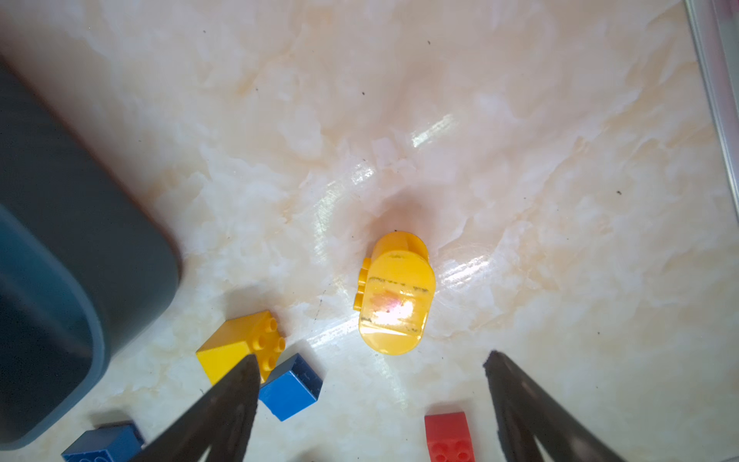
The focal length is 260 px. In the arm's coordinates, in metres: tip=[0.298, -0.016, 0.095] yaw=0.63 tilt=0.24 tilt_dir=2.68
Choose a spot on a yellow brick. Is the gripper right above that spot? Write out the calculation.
Yellow brick: pixel (244, 335)
Where the gripper would land: (380, 292)
Gap right in the picture ~ -0.088 m
Gap up in the picture ~ -0.038 m
Picture right, in the arm's axes = (cos(yaw), sin(yaw)) = (cos(0.63), sin(0.63)) = (0.808, 0.589)
Picture up, in the arm's axes = (-sin(yaw), cos(yaw)) = (-0.589, 0.808)
Move = gap right * picture right + gap up * picture up = -0.088 * (0.808, 0.589) + (-0.038) * (-0.589, 0.808) = (-0.049, -0.083) m
Target = tip + move = (0.298, -0.016) + (-0.049, -0.083) = (0.249, -0.099) m
Length of the move = sqrt((-0.049)**2 + (-0.083)**2) = 0.096 m
Lined up (within 0.02 m)? 0.096 >= 0.02, so no
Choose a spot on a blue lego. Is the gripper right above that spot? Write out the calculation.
Blue lego: pixel (291, 389)
Where the gripper would land: (380, 292)
Gap right in the picture ~ -0.066 m
Gap up in the picture ~ -0.088 m
Picture right, in the arm's axes = (cos(yaw), sin(yaw)) = (cos(0.63), sin(0.63)) = (0.808, 0.589)
Picture up, in the arm's axes = (-sin(yaw), cos(yaw)) = (-0.589, 0.808)
Move = gap right * picture right + gap up * picture up = -0.066 * (0.808, 0.589) + (-0.088) * (-0.589, 0.808) = (-0.001, -0.110) m
Target = tip + move = (0.298, -0.016) + (-0.001, -0.110) = (0.297, -0.126) m
Length of the move = sqrt((-0.001)**2 + (-0.110)**2) = 0.110 m
Lined up (within 0.02 m)? 0.110 >= 0.02, so no
